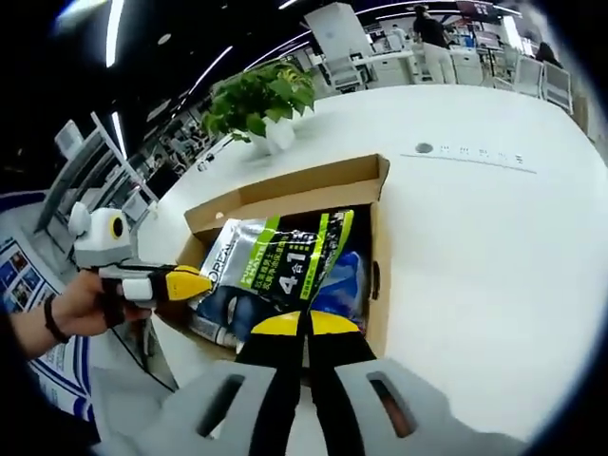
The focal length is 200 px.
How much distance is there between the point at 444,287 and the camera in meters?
0.168

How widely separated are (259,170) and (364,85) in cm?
299.2

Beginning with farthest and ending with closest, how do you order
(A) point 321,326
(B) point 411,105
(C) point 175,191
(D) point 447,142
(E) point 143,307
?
(C) point 175,191, (B) point 411,105, (D) point 447,142, (E) point 143,307, (A) point 321,326

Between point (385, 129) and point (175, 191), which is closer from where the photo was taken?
point (385, 129)

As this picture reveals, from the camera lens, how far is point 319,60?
13.094ft

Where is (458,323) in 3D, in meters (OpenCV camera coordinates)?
(0.151, 0.098, 0.135)

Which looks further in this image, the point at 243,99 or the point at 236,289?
the point at 243,99

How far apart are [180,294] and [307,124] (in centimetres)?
71.0

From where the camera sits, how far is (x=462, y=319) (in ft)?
0.444

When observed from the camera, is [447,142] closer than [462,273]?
No

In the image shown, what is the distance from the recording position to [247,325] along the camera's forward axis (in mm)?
138

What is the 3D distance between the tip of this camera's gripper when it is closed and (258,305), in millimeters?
49

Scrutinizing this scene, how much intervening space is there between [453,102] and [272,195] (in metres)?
0.604

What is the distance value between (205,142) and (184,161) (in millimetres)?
827

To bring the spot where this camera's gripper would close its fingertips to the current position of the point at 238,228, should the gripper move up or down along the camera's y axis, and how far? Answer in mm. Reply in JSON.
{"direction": "up", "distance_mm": 51}

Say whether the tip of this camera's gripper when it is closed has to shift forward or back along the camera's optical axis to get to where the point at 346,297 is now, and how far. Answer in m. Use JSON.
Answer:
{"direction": "forward", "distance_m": 0.034}

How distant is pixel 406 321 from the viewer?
0.167m

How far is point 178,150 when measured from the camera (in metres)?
4.756

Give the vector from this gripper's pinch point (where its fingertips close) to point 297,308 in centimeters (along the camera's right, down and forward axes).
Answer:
(-1.6, 0.2, 0.1)

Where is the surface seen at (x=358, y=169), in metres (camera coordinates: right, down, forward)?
(0.086, -0.088, 0.306)

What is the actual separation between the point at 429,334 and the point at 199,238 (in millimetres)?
350

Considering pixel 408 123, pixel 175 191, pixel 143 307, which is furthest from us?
pixel 175 191

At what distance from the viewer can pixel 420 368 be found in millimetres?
127

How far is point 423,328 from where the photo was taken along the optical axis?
0.153 m

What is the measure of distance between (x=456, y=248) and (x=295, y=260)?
18.8cm

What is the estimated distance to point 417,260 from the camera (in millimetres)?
204

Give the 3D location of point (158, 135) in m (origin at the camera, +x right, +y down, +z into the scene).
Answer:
(-4.355, -2.640, 4.326)
